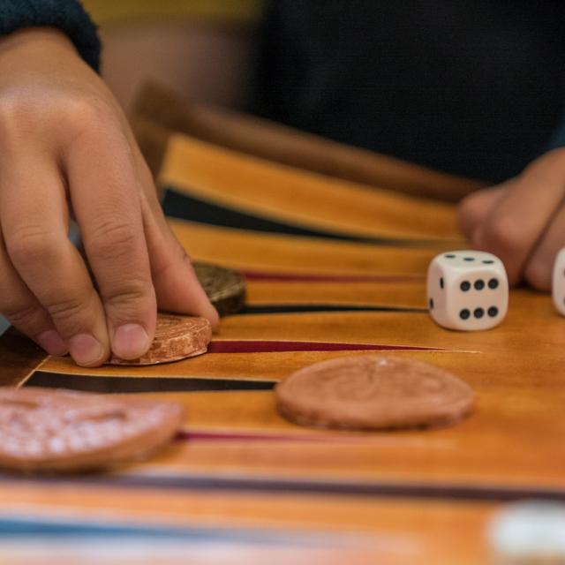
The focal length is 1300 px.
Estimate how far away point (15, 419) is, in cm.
21.1
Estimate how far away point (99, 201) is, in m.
0.24
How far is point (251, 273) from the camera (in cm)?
32.1
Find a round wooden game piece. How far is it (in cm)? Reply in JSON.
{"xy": [373, 394], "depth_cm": 21.9}
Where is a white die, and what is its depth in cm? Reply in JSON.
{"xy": [467, 290], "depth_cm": 26.3}
